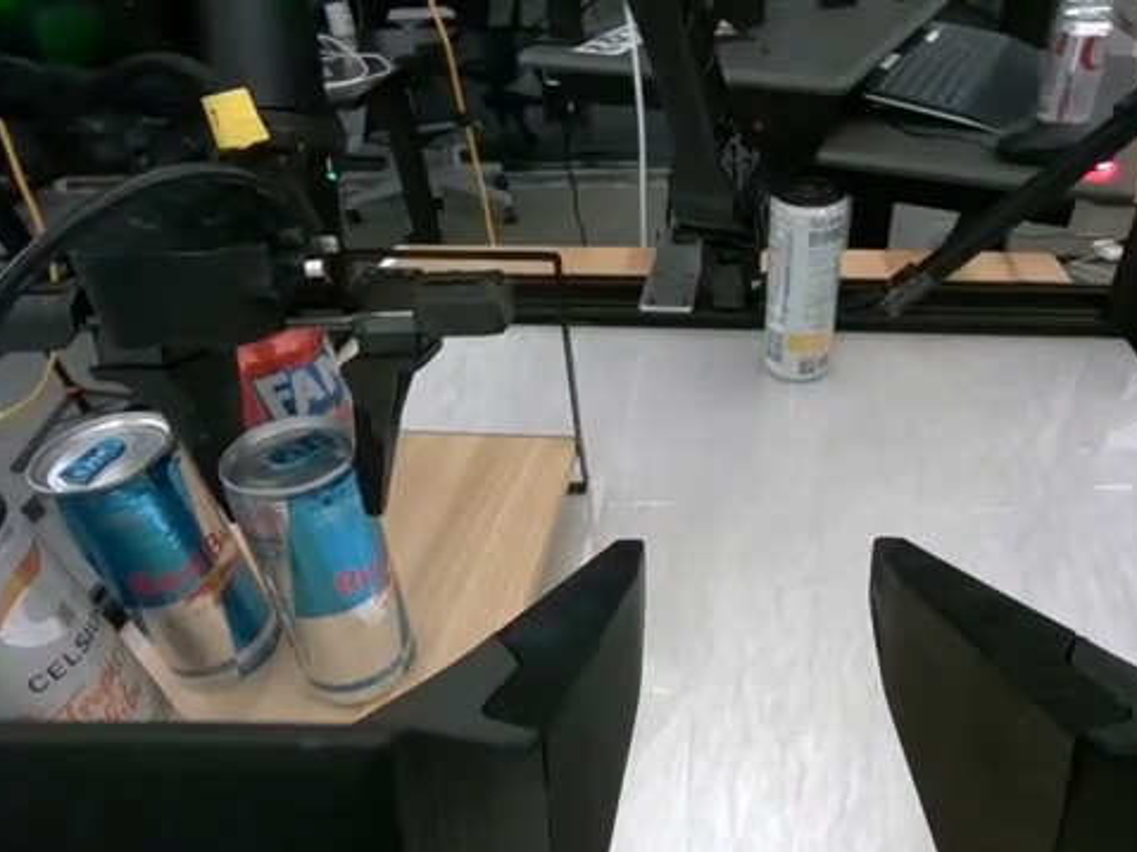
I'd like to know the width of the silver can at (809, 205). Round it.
~2 inches
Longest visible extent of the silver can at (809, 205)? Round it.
~6 inches
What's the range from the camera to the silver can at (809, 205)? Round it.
~22 inches
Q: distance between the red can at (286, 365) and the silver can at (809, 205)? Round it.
~14 inches
